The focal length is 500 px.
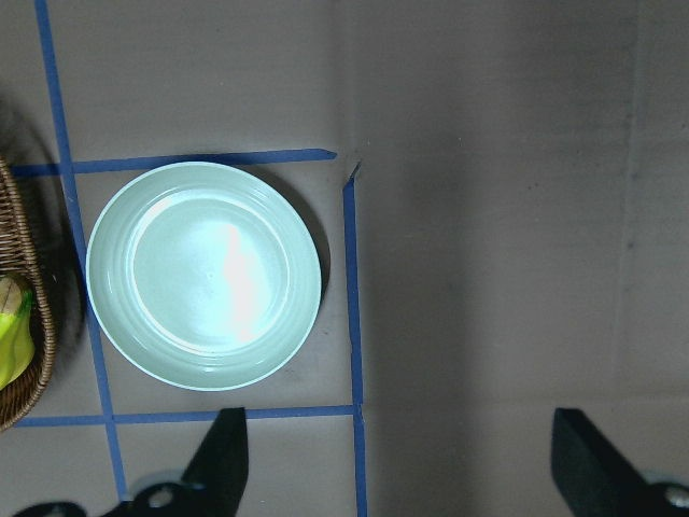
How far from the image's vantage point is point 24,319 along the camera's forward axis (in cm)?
41.1

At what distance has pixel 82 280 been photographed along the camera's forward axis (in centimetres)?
44.8

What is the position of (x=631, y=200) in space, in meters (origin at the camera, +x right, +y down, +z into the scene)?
(0.238, -0.049, 0.431)

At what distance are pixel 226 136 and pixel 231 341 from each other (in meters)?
0.180

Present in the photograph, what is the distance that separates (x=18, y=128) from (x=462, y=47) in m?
0.369

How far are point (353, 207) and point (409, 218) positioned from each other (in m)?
0.049

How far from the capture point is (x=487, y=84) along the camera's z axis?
40.7cm

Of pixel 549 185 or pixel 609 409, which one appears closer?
pixel 549 185

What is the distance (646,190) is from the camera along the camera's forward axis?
429 millimetres

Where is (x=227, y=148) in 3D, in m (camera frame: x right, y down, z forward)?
(-0.105, -0.092, 0.420)

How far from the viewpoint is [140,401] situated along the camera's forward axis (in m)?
0.478

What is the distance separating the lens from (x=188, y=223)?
1.406ft

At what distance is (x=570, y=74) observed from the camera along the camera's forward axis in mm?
405

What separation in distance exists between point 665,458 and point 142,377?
515 millimetres

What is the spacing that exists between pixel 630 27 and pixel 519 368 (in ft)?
0.992

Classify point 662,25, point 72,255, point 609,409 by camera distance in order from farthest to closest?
1. point 609,409
2. point 72,255
3. point 662,25

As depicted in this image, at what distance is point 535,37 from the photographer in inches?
15.67

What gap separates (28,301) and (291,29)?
305 millimetres

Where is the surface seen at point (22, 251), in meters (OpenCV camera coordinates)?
(-0.278, -0.006, 0.419)

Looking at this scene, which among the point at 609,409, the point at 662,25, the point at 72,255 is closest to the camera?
the point at 662,25

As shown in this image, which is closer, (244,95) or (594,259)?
(244,95)

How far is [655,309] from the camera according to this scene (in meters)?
0.456

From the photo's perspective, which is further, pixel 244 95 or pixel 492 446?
pixel 492 446
